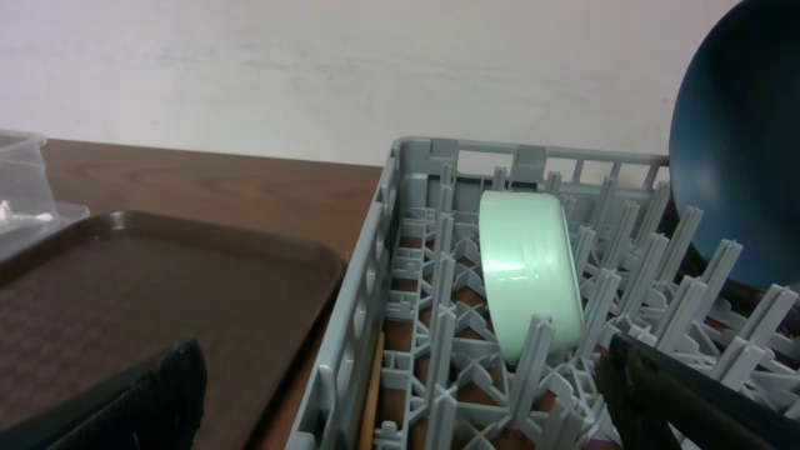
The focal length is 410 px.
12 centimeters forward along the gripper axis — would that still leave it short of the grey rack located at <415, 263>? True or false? true
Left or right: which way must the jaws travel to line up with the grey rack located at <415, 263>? right
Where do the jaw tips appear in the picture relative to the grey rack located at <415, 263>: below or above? below
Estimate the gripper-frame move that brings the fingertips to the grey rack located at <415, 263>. 1.7 centimeters to the right; 12.5 centimeters down; 26.6 centimeters forward
